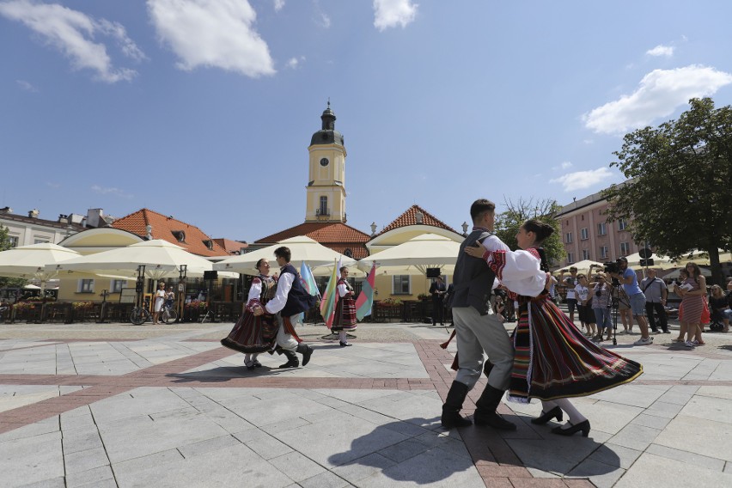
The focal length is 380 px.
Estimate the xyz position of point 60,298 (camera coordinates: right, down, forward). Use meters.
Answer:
(-20.44, 3.65, 25.39)

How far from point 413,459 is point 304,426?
979 mm

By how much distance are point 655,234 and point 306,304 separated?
19149 mm

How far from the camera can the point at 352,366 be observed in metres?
5.65

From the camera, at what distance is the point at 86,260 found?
46.6ft

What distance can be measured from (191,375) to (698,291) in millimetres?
9434

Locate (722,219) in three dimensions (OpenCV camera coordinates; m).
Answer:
(15.41, -1.06, 16.38)

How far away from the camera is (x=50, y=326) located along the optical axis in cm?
1317

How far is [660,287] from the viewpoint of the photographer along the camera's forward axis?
387 inches

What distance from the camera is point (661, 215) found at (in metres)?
17.6

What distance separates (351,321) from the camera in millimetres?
8672

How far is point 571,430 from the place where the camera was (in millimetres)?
2750

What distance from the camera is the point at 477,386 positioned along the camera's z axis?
4.39 metres

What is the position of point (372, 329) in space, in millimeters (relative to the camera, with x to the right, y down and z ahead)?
(203, 2699, 11977)

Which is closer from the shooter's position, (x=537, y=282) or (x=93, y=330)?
(x=537, y=282)

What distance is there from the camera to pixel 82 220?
2114 inches

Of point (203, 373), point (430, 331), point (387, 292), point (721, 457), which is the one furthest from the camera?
point (387, 292)

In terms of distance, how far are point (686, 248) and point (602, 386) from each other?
64.5 feet

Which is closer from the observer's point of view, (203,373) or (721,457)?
(721,457)

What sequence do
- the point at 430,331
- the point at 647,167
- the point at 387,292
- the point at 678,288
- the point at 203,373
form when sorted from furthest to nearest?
the point at 387,292 → the point at 647,167 → the point at 430,331 → the point at 678,288 → the point at 203,373

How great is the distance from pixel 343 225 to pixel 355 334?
25.4 metres

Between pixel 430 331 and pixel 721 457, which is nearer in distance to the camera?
pixel 721 457

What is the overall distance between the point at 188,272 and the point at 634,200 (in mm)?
21780
